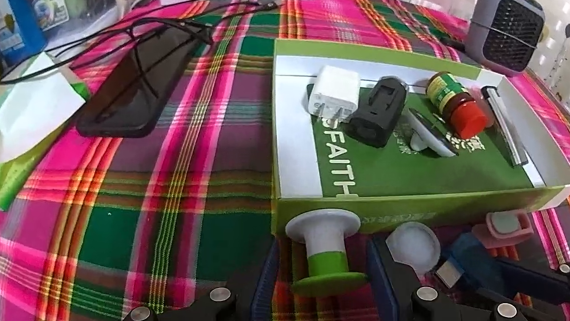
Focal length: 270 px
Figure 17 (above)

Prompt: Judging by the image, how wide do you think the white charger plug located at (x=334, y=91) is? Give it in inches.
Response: approx. 1.3 inches

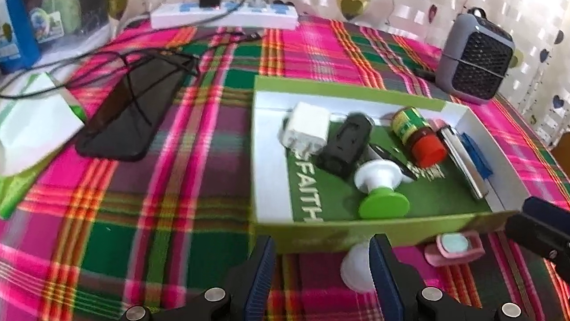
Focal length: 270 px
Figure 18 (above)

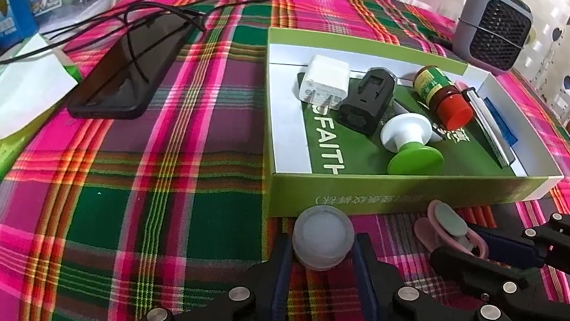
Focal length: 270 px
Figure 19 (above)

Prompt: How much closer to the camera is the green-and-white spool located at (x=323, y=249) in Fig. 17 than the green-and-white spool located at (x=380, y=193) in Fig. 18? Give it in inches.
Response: 2.3 inches

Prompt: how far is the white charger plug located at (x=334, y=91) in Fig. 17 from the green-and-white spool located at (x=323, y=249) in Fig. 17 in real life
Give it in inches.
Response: approx. 4.4 inches

